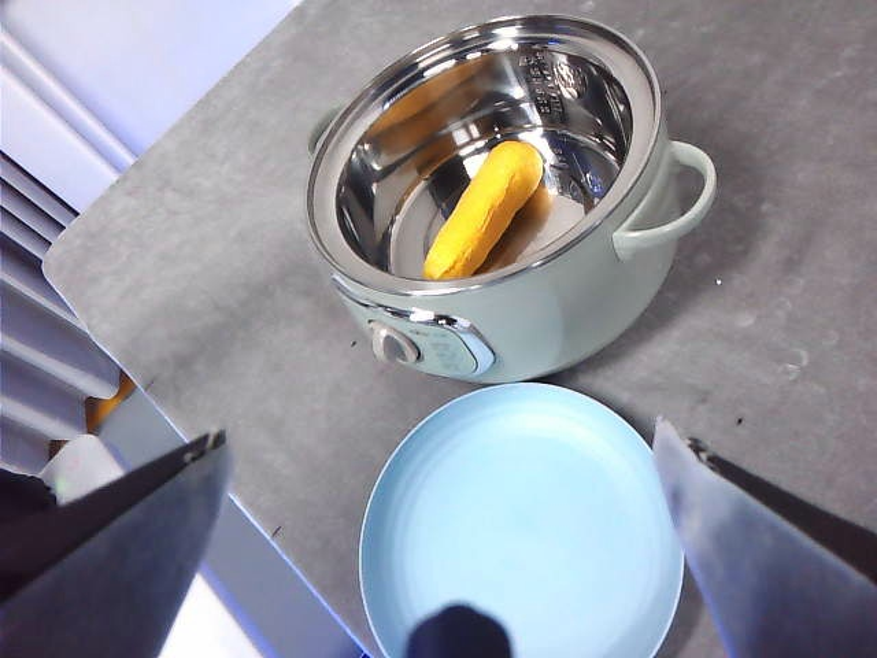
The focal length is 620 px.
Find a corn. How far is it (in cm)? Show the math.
Location: (483, 209)
Endpoints: (462, 193), (507, 228)
Size in the image = sqrt((507 - 462)**2 + (228 - 193)**2) = 57 px
Physical size ~ 4.2 cm
Distance from the camera = focal length * physical size / size in the image = 620 * 4.2 / 57 = 45.7 cm
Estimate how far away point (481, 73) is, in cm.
46.0
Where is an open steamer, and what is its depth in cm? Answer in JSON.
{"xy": [548, 322], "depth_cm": 37.5}
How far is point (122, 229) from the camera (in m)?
0.731
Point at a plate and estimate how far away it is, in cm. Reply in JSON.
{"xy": [413, 550], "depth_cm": 41.1}
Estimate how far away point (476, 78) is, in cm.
46.3
